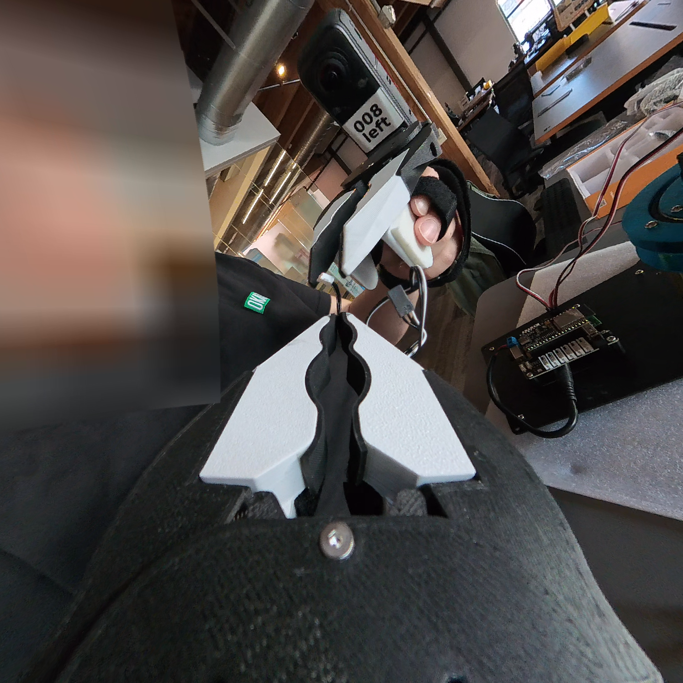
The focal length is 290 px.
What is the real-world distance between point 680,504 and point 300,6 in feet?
10.062

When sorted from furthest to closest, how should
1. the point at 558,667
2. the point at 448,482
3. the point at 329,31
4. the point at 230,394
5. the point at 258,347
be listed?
the point at 258,347, the point at 329,31, the point at 230,394, the point at 448,482, the point at 558,667

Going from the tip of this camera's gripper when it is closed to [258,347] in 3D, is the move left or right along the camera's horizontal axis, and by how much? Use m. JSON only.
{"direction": "left", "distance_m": 0.093}

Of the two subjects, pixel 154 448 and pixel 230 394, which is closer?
pixel 230 394

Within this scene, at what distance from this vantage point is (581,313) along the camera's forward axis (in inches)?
9.42

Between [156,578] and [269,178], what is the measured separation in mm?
4058

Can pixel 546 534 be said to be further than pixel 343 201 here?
No

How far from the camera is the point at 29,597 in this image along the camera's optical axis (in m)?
0.169

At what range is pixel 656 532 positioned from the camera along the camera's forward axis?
6.25 inches

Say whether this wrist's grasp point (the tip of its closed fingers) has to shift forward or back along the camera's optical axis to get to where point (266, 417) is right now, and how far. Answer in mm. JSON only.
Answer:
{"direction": "back", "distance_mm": 74}

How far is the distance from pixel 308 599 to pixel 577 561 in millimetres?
48

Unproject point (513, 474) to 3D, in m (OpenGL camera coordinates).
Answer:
(0.039, -0.030, -0.065)

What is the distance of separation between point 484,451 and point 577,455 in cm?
20.2

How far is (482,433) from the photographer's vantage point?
0.074 meters

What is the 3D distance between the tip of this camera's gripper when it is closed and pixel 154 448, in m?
0.202

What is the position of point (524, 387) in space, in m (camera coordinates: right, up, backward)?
(0.171, -0.043, -0.268)

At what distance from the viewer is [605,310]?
0.263m

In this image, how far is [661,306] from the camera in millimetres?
229

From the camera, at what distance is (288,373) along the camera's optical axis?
0.310 feet

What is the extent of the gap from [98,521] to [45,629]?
54 mm

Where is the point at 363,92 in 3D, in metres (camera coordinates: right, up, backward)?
(0.016, 0.177, -0.204)

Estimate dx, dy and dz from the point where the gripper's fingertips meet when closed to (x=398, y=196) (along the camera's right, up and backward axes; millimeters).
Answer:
(33, 65, -3)

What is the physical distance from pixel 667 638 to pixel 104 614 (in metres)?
0.232

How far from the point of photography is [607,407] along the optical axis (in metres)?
0.215

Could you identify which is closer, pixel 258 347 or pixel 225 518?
pixel 225 518

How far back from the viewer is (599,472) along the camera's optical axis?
192 millimetres

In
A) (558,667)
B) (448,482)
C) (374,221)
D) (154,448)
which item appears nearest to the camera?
(558,667)
